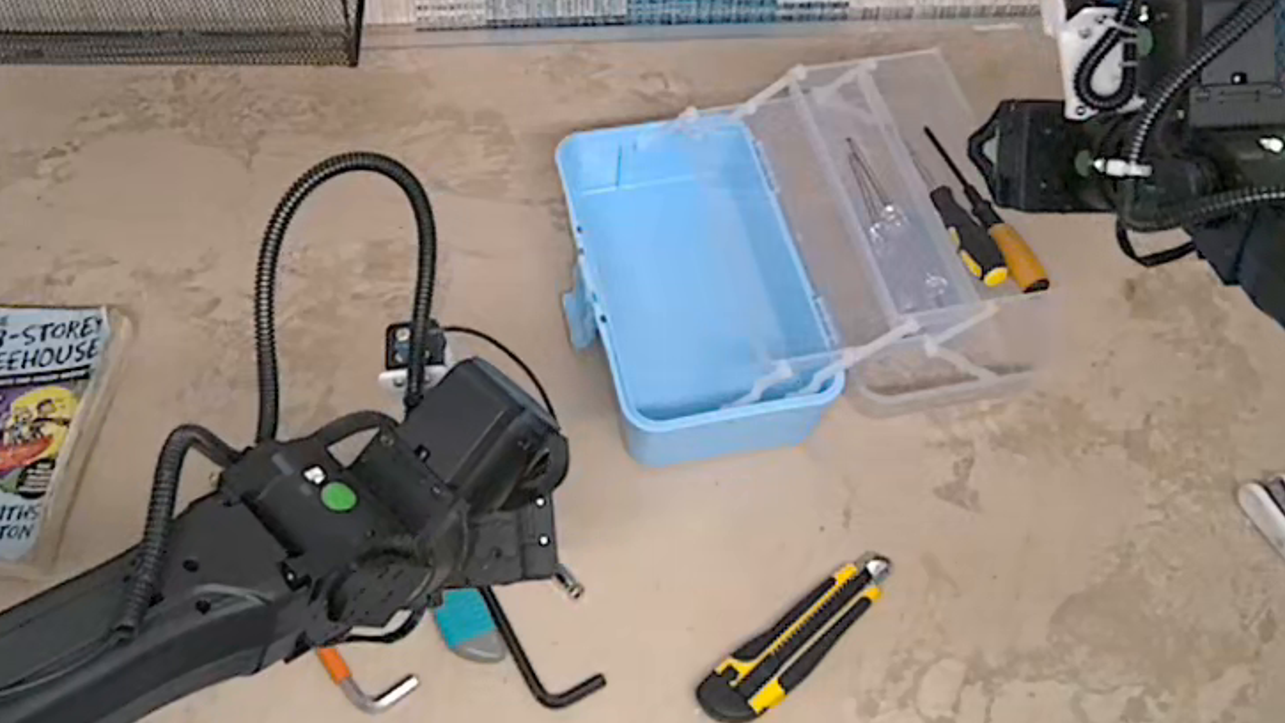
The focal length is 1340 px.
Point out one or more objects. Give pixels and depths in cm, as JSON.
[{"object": "blue plastic tool box", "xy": [695, 279], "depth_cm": 106.5}, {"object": "orange hex key", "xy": [334, 661], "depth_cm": 87.2}, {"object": "small silver screwdriver", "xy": [885, 220], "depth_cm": 95.1}, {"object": "yellow black utility knife", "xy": [754, 681], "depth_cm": 85.4}, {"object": "black hex key", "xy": [589, 686], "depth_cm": 86.5}, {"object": "teal utility knife", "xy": [465, 622], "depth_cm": 88.5}]
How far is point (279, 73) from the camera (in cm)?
121.6
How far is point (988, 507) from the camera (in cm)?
94.6
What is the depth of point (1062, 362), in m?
1.009
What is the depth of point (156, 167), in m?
1.151
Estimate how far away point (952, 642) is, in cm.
88.3
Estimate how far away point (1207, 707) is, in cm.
85.3
